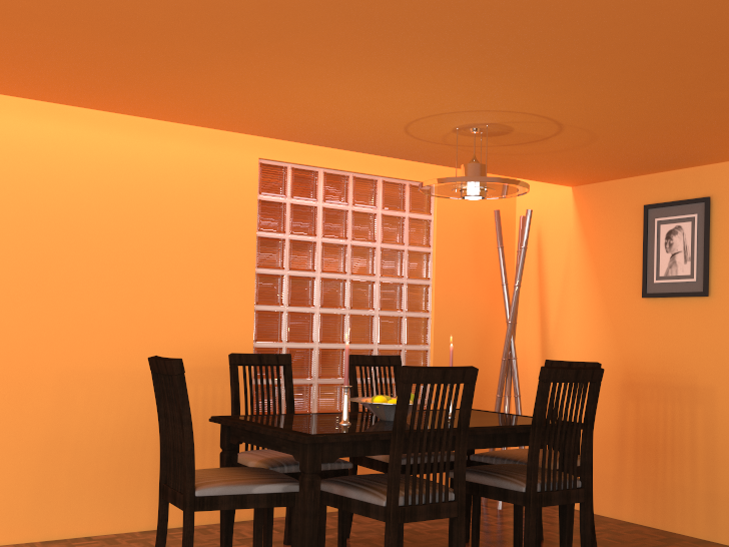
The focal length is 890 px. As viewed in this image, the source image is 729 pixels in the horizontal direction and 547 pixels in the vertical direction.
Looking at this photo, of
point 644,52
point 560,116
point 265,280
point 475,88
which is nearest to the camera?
point 644,52

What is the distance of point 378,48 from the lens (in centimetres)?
259

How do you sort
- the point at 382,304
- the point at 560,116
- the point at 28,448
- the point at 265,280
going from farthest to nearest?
1. the point at 382,304
2. the point at 265,280
3. the point at 28,448
4. the point at 560,116

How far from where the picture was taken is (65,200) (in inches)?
146

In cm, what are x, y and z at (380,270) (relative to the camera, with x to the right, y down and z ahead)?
(8, -1, 463)

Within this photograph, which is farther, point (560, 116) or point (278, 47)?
point (560, 116)

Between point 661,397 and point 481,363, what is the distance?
1053 millimetres

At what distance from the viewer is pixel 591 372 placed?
304cm

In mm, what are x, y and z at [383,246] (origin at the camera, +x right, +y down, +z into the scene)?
(96, -137, 4642)

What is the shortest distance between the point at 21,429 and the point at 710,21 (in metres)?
2.90

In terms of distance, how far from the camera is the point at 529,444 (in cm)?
297

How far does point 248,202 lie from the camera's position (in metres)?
4.20

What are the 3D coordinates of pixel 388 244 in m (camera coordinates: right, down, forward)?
(0.12, -0.15, 4.66)

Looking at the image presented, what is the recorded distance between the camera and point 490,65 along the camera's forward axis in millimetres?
2731

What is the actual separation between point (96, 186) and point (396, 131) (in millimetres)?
1299

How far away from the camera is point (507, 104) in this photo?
3.18 meters

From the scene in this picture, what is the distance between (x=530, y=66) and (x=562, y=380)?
3.35 ft

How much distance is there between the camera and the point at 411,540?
382 cm

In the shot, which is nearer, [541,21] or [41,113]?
[541,21]

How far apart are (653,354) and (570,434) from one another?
1.18 meters

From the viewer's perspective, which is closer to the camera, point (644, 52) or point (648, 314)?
point (644, 52)

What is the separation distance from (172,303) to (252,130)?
2.87 ft

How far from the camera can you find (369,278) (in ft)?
15.1
